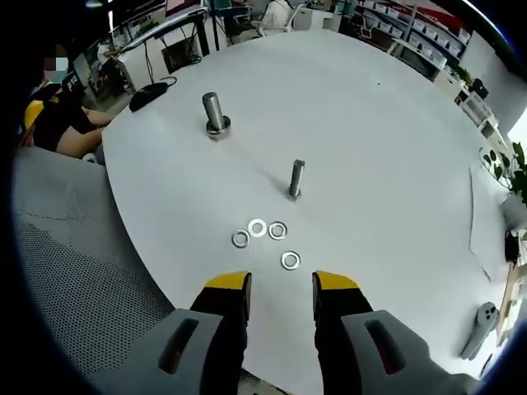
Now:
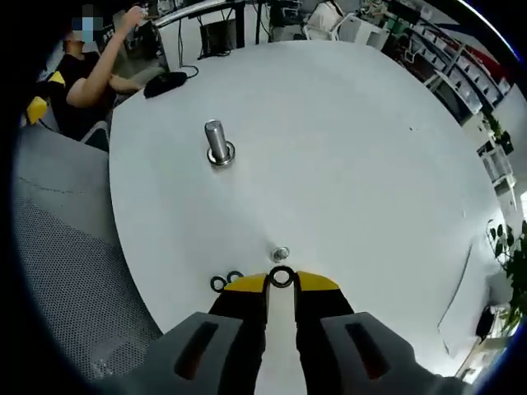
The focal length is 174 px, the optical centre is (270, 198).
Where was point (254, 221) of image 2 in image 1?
[262, 171]
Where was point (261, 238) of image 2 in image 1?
[273, 183]
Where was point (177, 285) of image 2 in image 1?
[198, 257]
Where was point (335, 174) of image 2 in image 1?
[322, 123]
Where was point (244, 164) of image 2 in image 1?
[241, 131]
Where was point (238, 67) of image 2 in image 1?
[212, 68]
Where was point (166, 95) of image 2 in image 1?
[152, 103]
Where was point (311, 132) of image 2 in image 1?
[291, 98]
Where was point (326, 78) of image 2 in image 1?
[291, 60]
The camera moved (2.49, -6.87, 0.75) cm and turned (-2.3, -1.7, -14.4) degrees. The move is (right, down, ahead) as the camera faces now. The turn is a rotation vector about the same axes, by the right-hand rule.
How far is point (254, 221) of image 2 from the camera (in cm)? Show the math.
In image 1: (262, 171)
Lens distortion: small
With the camera's turn undone = (262, 171) rotated by (2.3, 1.7, 14.4) degrees = (275, 163)
Parallax in y = 163 - 221 = -58 px
Pixels from centre = 163 - 198 = -35 px
Depth = (focal length * move down - pixels from centre * move ahead) / parallax = (174 * (-6.87) - (-35) * 0.75) / (-58) = (-1195.38 - (-26.25)) / (-58) = -1169.13 / (-58) = 20.2 cm
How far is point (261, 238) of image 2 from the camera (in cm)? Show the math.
In image 1: (273, 183)
Lens distortion: small
With the camera's turn undone = (273, 183) rotated by (2.3, 1.7, 14.4) degrees = (283, 178)
Parallax in y = 178 - 238 = -60 px
Pixels from centre = 178 - 198 = -20 px
Depth = (focal length * move down - pixels from centre * move ahead) / parallax = (174 * (-6.87) - (-20) * 0.75) / (-60) = (-1195.38 - (-15)) / (-60) = -1180.38 / (-60) = 19.7 cm
